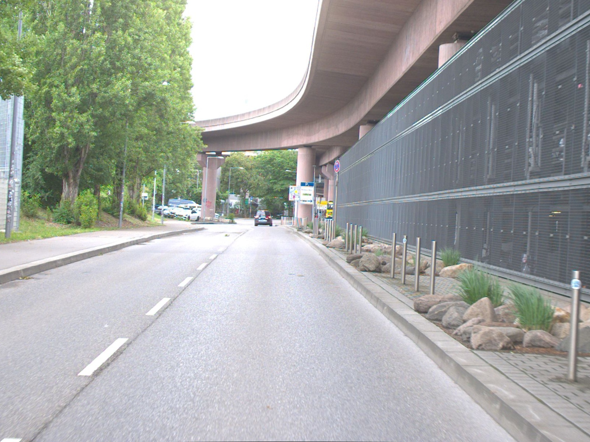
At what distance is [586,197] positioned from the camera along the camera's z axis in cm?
2080

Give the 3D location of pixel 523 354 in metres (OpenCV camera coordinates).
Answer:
(2.22, 1.29, 12.29)

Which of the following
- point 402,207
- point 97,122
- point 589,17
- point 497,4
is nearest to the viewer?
point 589,17

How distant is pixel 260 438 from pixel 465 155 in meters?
27.5

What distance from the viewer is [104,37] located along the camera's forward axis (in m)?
61.7

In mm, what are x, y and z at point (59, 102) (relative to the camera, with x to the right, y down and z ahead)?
(-11820, -5917, 63312)

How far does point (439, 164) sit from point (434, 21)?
38.8 feet

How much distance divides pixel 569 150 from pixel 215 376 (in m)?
12.3

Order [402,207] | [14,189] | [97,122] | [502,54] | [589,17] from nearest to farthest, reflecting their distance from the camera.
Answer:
[589,17] → [502,54] → [14,189] → [402,207] → [97,122]

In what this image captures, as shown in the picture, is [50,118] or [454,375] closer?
[454,375]

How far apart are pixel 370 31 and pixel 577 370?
2087 inches

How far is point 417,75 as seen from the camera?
5961 centimetres

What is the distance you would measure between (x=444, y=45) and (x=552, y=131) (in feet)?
79.3

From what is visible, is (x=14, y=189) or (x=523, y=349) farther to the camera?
(x=14, y=189)

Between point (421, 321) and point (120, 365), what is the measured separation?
15.8ft

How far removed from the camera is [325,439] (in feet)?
28.0

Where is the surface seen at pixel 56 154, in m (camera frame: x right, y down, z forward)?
(-12.02, -3.33, 63.42)

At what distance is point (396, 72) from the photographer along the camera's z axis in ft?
234

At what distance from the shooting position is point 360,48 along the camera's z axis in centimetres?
7127

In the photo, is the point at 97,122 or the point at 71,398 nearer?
the point at 71,398

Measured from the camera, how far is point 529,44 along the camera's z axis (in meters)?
26.5

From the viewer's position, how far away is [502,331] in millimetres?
13042

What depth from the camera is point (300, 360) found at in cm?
1273
